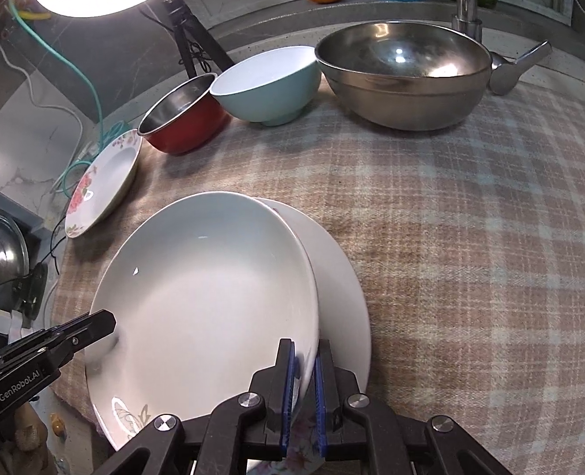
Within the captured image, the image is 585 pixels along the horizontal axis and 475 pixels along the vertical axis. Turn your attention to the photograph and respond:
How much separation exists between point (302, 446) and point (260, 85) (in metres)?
0.248

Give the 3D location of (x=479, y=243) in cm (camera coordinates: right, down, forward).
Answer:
(12.4, 0.0, 15.2)

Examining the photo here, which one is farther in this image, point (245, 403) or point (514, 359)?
point (514, 359)

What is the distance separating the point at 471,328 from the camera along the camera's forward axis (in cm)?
13.1

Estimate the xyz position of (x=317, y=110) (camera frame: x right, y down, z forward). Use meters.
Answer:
(0.024, -0.129, 0.255)

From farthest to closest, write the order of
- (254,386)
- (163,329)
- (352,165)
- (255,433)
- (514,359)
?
(352,165) > (163,329) > (514,359) > (254,386) > (255,433)

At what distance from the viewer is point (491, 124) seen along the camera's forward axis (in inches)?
7.43

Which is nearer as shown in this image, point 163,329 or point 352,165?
point 163,329

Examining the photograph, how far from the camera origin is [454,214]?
16.6 centimetres

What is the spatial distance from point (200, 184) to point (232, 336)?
16.9 centimetres

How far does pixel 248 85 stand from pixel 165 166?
5.41 inches

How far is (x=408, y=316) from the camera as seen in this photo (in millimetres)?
149

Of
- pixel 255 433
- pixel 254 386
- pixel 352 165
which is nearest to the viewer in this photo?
pixel 255 433

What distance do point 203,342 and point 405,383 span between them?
12.4 cm

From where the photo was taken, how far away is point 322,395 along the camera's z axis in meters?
0.076

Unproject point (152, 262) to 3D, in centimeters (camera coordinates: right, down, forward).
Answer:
(-10.5, 1.6, 18.5)

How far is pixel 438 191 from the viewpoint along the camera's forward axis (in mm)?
176

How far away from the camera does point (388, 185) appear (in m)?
0.191

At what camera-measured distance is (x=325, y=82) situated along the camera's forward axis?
281 mm

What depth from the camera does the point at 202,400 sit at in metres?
0.133

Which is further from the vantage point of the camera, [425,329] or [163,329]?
[163,329]

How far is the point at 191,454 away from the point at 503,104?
349mm

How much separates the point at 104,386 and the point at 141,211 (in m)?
0.196
